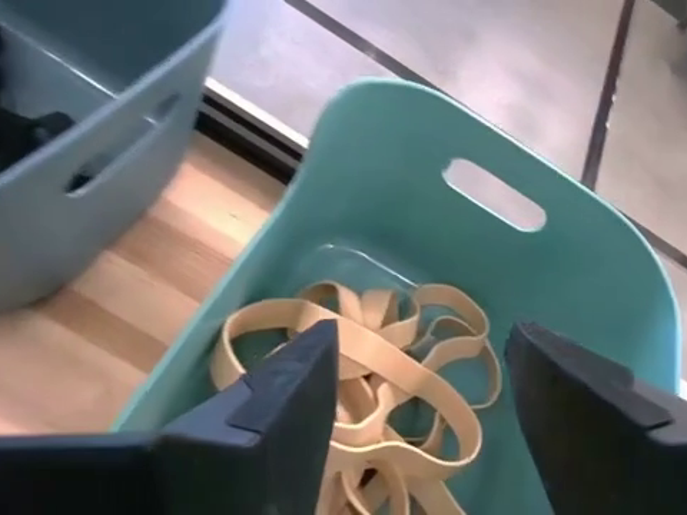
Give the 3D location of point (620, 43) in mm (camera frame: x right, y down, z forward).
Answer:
(1541, -1193, 2446)

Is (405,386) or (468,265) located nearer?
(405,386)

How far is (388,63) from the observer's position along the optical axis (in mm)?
1740

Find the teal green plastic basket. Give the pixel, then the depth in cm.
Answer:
[591, 272], 23.1 cm

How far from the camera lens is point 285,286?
10.60 inches

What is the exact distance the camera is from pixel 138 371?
0.236m

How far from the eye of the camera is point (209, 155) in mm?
302

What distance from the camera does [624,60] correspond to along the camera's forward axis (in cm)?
238.1

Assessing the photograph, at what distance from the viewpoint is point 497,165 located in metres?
0.224

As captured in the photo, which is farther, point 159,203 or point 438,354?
point 159,203

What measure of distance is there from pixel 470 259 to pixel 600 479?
213 mm

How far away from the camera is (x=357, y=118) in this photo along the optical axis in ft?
0.689

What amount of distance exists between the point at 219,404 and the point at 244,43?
5.548 ft

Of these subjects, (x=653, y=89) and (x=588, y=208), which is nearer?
(x=588, y=208)

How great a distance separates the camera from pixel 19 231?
0.165 m

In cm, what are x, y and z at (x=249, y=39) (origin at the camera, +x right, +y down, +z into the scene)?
(-30.9, -72.8, 157.9)

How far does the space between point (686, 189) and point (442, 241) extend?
236.1 cm

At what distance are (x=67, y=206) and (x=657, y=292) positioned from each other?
0.837ft
